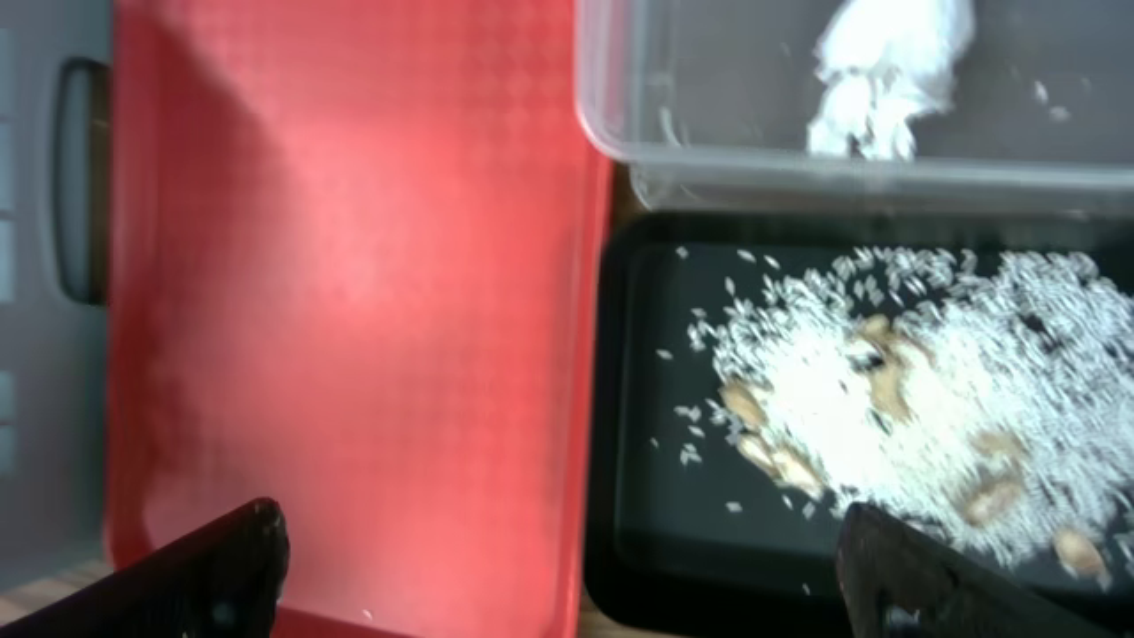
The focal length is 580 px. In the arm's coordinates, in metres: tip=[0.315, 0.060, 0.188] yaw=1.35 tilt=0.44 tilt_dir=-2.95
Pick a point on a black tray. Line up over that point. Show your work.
Black tray: pixel (699, 569)
Where the gripper would land: (636, 377)
Error right in the picture ~ 0.032 m
Error up in the picture ~ -0.095 m
Picture right, in the arm's axes = (cos(yaw), sin(yaw)) = (cos(1.35), sin(1.35)) = (0.219, 0.976)
Picture up, in the arm's axes = (-sin(yaw), cos(yaw)) = (-0.976, 0.219)
Move = error right * picture right + error up * picture up = 0.032 * (0.219, 0.976) + (-0.095) * (-0.976, 0.219) = (0.100, 0.010) m
New position = tip + move = (0.315, 0.060) + (0.100, 0.010) = (0.415, 0.070) m
Length of the move = sqrt(0.100**2 + 0.010**2) = 0.100 m
Already lined up (within 0.02 m)? 0.100 >= 0.02, so no
